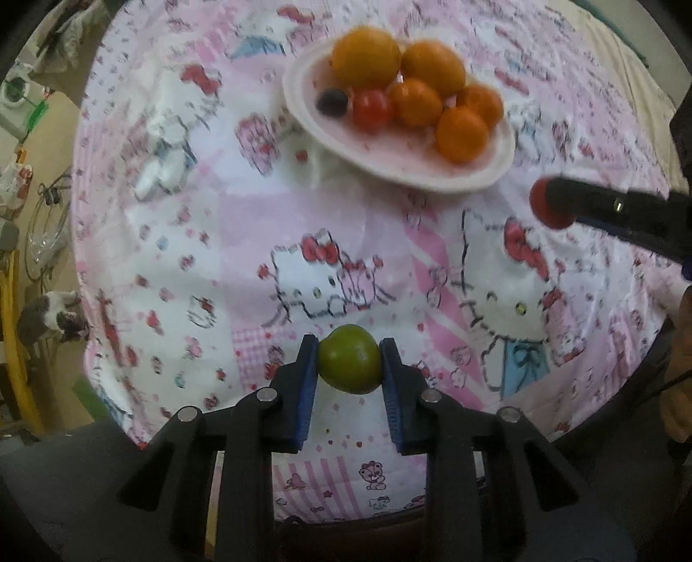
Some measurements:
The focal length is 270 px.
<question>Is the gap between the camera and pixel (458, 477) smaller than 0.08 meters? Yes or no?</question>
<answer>yes</answer>
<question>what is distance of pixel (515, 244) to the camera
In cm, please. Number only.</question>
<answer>18.1</answer>
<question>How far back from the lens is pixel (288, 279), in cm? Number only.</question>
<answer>15.1</answer>
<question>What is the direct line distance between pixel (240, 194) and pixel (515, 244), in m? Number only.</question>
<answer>0.204</answer>
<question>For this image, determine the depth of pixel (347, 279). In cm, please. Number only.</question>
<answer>16.0</answer>
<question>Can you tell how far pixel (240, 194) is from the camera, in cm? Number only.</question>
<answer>15.3</answer>
